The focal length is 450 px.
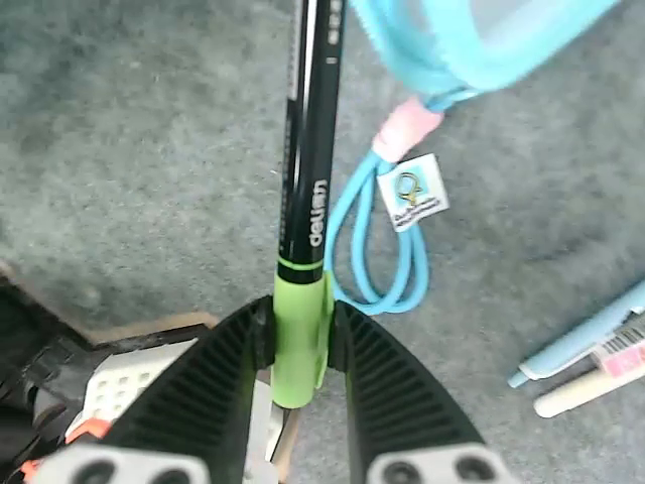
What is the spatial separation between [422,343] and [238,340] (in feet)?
0.494

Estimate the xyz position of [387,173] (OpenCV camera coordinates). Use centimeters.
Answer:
(2.5, -3.1, 20.8)

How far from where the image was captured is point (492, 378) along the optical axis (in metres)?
0.251

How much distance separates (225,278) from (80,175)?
79 millimetres

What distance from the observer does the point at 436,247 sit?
222mm

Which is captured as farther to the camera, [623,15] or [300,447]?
[300,447]

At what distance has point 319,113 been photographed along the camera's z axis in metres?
0.099

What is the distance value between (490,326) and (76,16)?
0.772 feet

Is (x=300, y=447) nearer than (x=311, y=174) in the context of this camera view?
No

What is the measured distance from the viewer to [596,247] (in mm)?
226

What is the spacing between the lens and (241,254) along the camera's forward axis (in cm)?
22.0

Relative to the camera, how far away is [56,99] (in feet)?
0.628

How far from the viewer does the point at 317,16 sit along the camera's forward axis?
9.1 cm

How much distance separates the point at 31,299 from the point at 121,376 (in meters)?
0.058

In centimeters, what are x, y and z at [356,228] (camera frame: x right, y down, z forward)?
(1.1, -0.7, 21.5)

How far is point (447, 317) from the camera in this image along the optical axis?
0.772 feet

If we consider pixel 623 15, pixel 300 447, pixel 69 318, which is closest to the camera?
pixel 623 15
